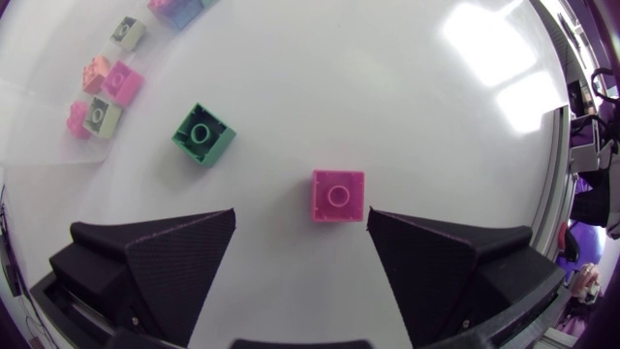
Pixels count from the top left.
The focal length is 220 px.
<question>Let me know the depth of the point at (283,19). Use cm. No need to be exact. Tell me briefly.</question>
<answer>The point at (283,19) sits 17 cm from the camera.</answer>
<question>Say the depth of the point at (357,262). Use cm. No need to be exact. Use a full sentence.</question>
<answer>Along the camera's viewing axis, the point at (357,262) is 15 cm out.</answer>
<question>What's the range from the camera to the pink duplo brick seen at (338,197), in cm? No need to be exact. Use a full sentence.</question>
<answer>The camera is separated from the pink duplo brick seen at (338,197) by 12 cm.</answer>
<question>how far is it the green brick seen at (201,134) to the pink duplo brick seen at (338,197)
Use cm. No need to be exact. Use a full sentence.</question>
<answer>Taking depth into account, the green brick seen at (201,134) and the pink duplo brick seen at (338,197) are 10 cm apart.</answer>
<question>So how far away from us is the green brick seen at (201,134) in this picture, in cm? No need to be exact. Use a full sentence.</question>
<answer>Seen from the camera, the green brick seen at (201,134) lies at a depth of 14 cm.</answer>
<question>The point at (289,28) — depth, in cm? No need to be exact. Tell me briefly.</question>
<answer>The point at (289,28) sits 16 cm from the camera.</answer>
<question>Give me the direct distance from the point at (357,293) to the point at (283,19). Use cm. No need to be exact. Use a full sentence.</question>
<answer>Between the point at (357,293) and the point at (283,19), the distance is 23 cm.</answer>
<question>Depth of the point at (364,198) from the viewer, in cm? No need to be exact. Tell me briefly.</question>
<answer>The point at (364,198) sits 15 cm from the camera.</answer>
